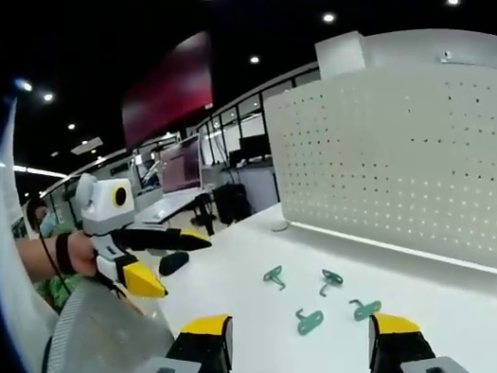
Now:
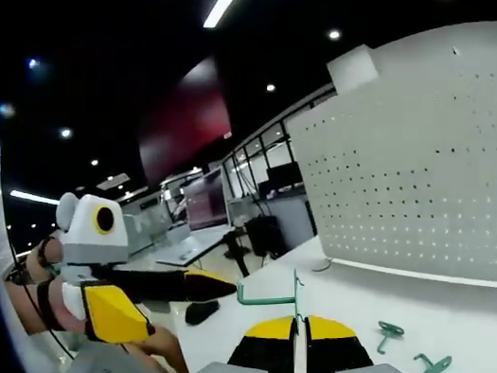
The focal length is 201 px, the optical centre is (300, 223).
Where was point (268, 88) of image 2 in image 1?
[252, 60]
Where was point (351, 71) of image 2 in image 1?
[338, 54]
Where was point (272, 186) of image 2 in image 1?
[243, 156]
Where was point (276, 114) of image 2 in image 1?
[257, 85]
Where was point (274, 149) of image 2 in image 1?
[248, 119]
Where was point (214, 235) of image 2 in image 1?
[186, 197]
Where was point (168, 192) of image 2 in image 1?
[139, 157]
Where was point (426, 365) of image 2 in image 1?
[358, 307]
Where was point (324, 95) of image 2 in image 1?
[307, 72]
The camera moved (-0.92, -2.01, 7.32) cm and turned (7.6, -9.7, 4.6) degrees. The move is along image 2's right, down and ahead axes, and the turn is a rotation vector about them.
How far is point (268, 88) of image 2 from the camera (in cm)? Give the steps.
Same point in image 1: (252, 60)
Lens distortion: too large to triangulate
Depth by eye ~ 301.3 cm
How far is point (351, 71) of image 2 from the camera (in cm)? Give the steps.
Same point in image 1: (338, 54)
Lens distortion: too large to triangulate
Depth by eye ~ 209.1 cm
